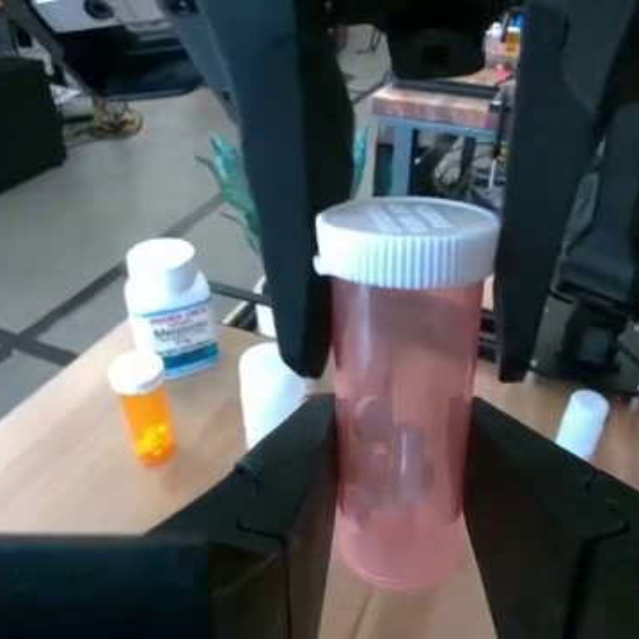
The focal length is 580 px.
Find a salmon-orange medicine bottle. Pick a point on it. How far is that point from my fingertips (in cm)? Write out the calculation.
Where the fingertips would meet: at (406, 425), depth ≈ 11.0 cm
Salmon-orange medicine bottle: at (139, 366), depth ≈ 29.5 cm
Ahead = object depth - fingertip depth = 29.5 - 11.0 = 18.5 cm
Right of the fingertips ≈ -12.0 cm
Down from the fingertips ≈ 0.3 cm
Distance = √(ahead² + right² + down²) = √(18.5² + (-12.0)² + 0.3²) = 22.1 cm
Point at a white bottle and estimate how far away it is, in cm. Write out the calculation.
Position in the image: (165, 286)
Edge pixels: (158, 240), (181, 375)
Size in the image = √((181 - 158)² + (375 - 240)²) = 137 px
Real size ≈ 8.8 cm
Depth = focal length · real size / size in the image = 580 · 8.8 / 137 = 37.3 cm
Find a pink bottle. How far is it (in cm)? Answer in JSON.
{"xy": [407, 247], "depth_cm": 7.6}
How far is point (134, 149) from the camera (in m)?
3.600
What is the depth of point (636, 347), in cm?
59.1
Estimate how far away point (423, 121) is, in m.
1.627
